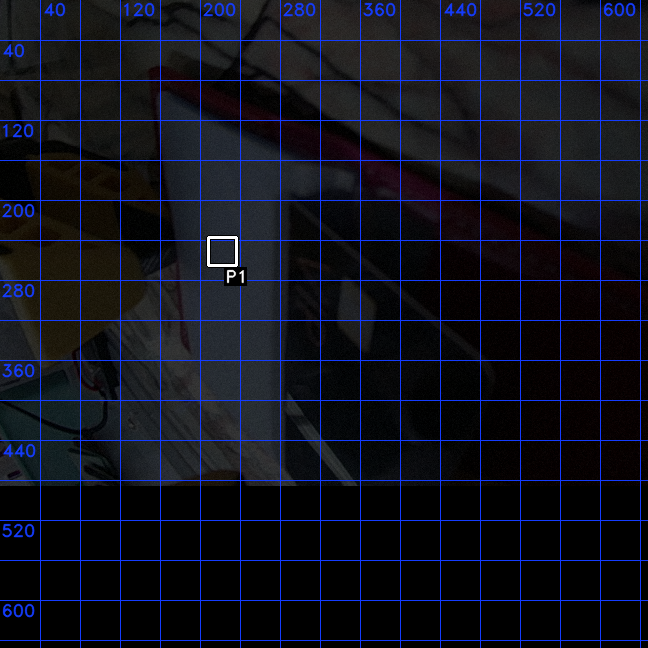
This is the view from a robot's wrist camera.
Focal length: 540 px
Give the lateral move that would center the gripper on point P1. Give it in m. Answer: 0.030 left
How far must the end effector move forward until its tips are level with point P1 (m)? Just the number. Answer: 0.046
